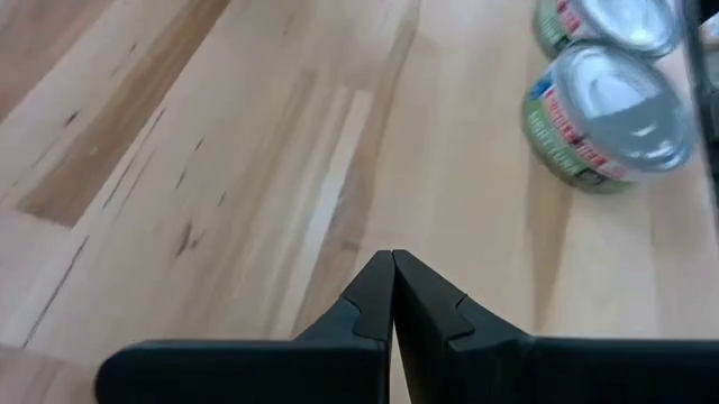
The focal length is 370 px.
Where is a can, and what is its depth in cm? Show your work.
Location: (608, 117)
Edge pixels: (550, 66), (658, 173)
Apparent size = sqrt((658 - 550)^2 + (173 - 66)^2) = 152 px
True size: about 7.3 cm
Distance from the camera = focal length * true size / apparent size = 370 * 7.3 / 152 = 17.8 cm
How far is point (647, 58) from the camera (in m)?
0.210
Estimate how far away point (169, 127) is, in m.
0.148
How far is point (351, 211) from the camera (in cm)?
15.6
